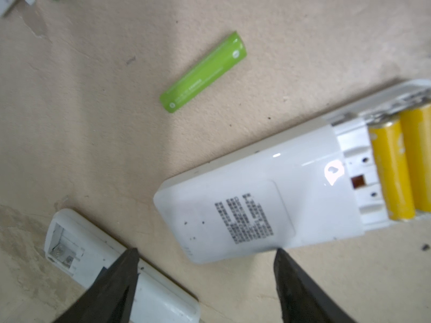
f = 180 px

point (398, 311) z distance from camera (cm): 11.6
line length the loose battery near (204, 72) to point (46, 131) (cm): 11.9
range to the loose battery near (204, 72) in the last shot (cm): 7.6
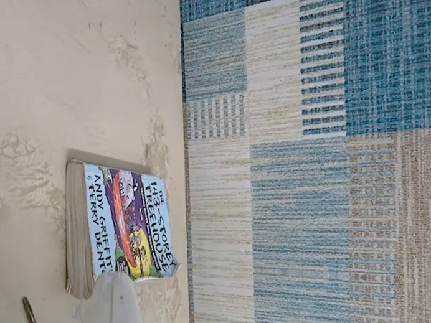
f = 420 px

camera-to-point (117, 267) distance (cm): 42.9
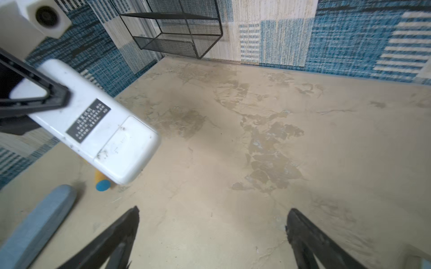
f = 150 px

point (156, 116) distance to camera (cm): 44.4
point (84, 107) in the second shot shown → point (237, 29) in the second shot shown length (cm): 38.7
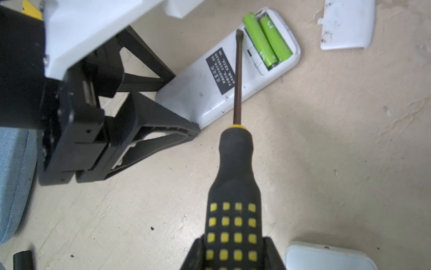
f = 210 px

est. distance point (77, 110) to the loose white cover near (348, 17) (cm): 18.7
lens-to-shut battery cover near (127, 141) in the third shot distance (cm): 13.4
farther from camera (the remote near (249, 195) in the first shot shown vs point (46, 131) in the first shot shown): point (46, 131) in the first shot shown
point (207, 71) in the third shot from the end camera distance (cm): 77.3
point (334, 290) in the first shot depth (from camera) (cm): 11.9
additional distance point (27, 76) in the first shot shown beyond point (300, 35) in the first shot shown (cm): 2.9
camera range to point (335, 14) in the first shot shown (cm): 7.0
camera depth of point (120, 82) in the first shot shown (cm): 9.4
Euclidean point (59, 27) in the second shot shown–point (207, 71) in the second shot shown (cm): 38.5
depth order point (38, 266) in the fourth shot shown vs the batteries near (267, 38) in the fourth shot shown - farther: point (38, 266) in the fourth shot shown
